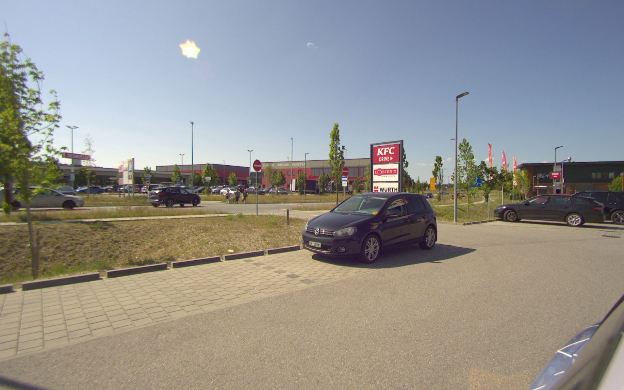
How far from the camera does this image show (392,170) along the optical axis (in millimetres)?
20430

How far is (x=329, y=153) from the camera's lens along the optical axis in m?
27.9

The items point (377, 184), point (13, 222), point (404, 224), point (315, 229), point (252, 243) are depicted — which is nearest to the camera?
point (315, 229)

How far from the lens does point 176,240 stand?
11.3m

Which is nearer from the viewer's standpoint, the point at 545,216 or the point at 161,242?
the point at 161,242

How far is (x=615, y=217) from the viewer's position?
1770 cm

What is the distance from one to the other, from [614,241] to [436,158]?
34.4 meters

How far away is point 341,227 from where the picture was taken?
682cm

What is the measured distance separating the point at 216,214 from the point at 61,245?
8413mm

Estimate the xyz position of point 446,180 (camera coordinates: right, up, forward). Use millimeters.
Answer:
(18080, 1931, 43973)

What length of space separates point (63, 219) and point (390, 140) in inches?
701

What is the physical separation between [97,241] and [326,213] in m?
8.46

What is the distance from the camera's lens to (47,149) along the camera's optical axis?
8620mm

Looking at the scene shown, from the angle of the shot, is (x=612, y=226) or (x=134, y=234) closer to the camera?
(x=134, y=234)

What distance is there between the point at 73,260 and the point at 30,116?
4.36 meters

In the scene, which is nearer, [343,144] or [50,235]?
[50,235]

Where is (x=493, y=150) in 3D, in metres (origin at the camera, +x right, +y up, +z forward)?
(17.60, 4.16, 31.63)

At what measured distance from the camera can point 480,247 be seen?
8.78 meters

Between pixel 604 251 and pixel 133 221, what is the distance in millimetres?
15849

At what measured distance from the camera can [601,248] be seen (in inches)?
357

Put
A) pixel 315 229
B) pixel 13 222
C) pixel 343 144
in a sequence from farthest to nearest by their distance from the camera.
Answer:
pixel 343 144, pixel 13 222, pixel 315 229

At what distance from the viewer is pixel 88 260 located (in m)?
10.4

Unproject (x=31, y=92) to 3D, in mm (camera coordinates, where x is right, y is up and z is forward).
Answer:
(-7340, 2577, 8347)
